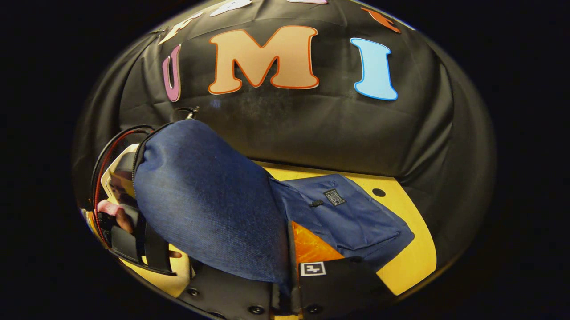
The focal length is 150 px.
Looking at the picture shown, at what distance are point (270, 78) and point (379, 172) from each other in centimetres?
61.4

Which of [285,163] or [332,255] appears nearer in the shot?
[332,255]

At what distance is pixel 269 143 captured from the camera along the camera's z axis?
537mm

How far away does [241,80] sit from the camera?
0.40m

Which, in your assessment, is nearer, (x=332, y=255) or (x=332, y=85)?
(x=332, y=255)

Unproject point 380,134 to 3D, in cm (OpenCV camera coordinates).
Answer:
(36.0, -12.9, 45.4)

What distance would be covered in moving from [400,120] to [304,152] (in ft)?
1.40

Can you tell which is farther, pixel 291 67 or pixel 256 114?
pixel 256 114

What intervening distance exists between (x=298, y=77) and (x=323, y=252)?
499 millimetres

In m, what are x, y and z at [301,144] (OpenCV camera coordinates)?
(0.057, -0.080, 0.521)

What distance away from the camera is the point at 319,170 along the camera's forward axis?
1.912 feet

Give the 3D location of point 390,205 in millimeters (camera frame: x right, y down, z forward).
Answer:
(371, 166, 389)

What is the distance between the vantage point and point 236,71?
1.256 feet

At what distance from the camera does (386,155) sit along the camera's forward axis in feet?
1.62

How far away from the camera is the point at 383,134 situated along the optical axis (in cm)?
45.2

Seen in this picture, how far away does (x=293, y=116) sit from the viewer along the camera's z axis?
1.536 ft

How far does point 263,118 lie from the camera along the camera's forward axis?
1.582 feet

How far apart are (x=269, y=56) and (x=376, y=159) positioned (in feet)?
1.98

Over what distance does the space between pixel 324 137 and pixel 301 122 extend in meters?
0.10

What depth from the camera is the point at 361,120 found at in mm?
441

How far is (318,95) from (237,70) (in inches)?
11.87
